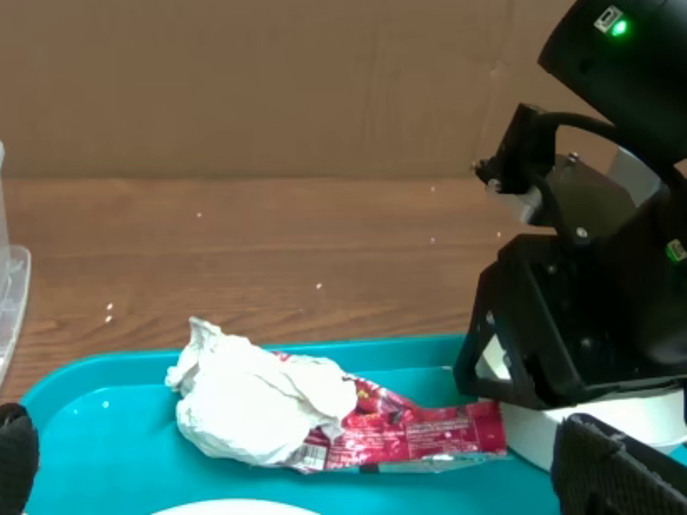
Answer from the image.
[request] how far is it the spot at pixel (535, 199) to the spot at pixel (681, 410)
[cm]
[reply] 13.9
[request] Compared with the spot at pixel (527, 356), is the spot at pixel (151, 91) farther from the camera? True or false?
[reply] true
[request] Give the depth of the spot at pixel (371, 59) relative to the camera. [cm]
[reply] 57.4
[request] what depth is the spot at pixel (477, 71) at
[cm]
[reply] 60.8
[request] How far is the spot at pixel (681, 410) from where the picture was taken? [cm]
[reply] 29.1
